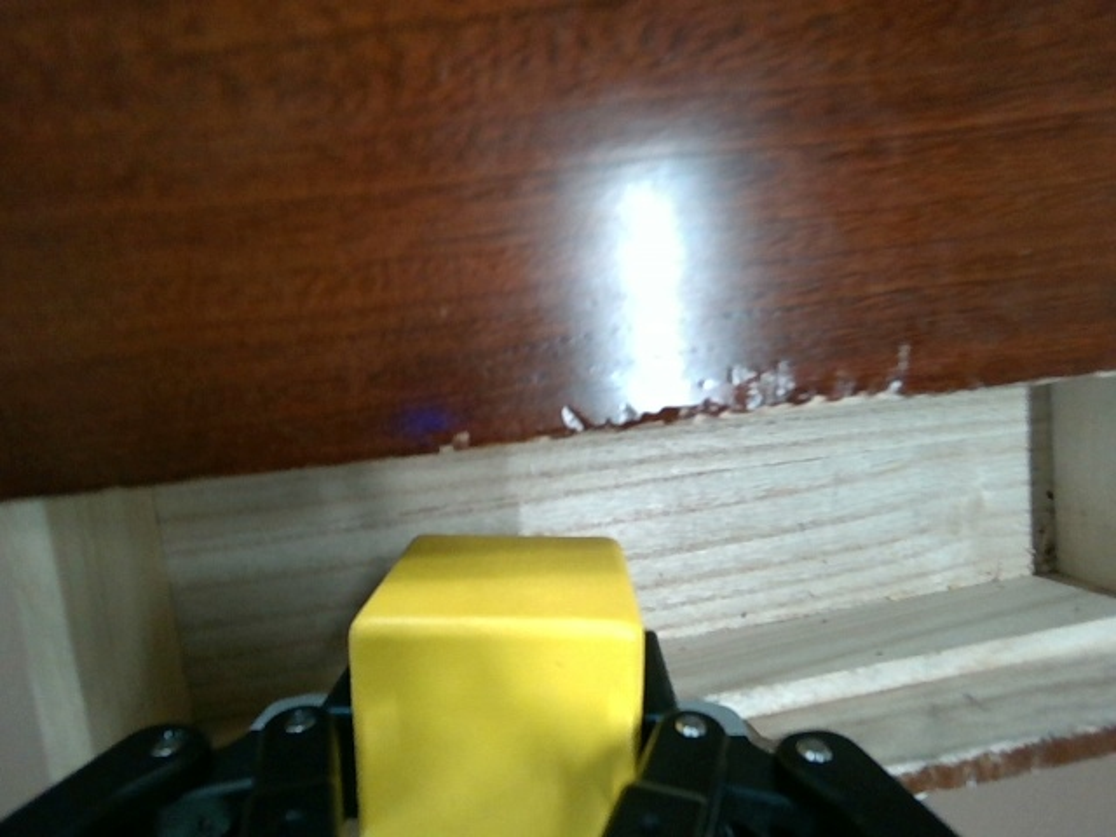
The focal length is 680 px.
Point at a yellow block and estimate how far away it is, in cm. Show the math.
Location: (497, 646)
Edges: (353, 687), (640, 687)
Apparent size = 640 - 353 = 287 px
True size ~ 5.2 cm
Distance = focal length * true size / apparent size = 680 * 5.2 / 287 = 12.3 cm
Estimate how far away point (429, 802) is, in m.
0.127
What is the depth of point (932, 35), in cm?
13.4
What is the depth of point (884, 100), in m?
0.134
